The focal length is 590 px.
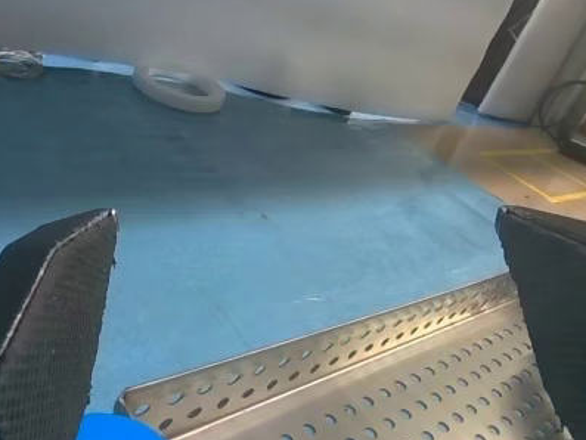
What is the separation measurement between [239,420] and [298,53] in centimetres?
47.3

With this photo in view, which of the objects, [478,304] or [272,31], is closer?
[478,304]

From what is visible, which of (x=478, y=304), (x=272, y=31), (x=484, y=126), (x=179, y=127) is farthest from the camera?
(x=484, y=126)

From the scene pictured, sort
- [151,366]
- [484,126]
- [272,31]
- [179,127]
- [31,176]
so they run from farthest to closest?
1. [484,126]
2. [272,31]
3. [179,127]
4. [31,176]
5. [151,366]

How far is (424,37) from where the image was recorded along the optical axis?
745mm

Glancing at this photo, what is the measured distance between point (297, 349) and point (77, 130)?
0.860ft

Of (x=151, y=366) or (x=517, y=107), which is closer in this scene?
(x=151, y=366)

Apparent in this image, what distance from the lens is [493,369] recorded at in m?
0.375

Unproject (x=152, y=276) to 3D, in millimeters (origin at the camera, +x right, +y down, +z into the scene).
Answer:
(-78, 32, 322)

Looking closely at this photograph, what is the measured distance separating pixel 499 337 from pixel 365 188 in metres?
0.194

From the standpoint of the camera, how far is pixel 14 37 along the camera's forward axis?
46.4 cm

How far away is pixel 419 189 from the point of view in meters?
0.605

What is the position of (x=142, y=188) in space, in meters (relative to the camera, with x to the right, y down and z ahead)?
(-0.106, -0.022, 0.400)

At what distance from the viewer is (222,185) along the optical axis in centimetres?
45.0

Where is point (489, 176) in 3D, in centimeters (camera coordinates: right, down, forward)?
(24.4, -5.6, 74.3)

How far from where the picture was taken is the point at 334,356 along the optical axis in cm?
30.9

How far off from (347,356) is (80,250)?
0.820 feet

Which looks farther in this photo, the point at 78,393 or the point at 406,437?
the point at 406,437

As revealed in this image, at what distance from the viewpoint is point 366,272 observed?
41.7cm

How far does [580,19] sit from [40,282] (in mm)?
1102

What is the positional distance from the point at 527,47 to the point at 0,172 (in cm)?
87.1

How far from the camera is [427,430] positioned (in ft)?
1.003

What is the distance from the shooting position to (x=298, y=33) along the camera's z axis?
2.058ft
